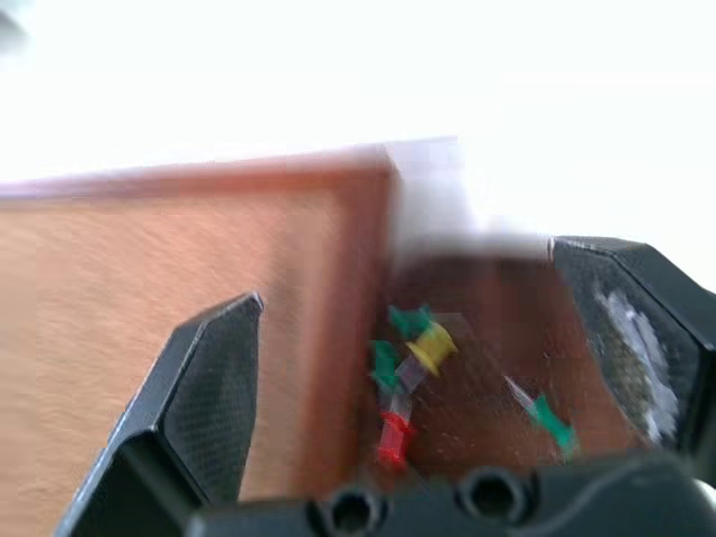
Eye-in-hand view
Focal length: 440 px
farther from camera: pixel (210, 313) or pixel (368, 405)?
Pixel (368, 405)
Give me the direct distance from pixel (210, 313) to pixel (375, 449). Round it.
Approx. 9 cm
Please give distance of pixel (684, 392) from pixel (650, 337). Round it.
Approx. 1 cm
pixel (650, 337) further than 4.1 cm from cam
Yes
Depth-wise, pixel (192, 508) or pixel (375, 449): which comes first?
Pixel (192, 508)
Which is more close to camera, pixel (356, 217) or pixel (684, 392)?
Pixel (684, 392)
